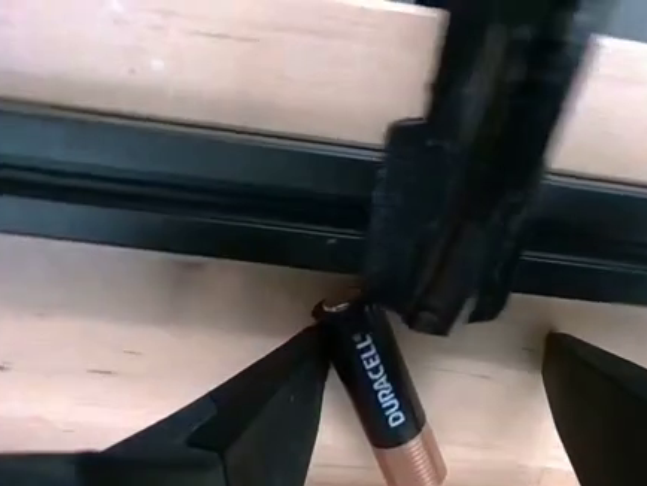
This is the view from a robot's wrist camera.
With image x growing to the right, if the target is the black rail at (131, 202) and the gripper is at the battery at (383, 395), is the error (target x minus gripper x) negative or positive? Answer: Negative.
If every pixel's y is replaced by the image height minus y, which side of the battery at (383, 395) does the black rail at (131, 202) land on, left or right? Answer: Left.
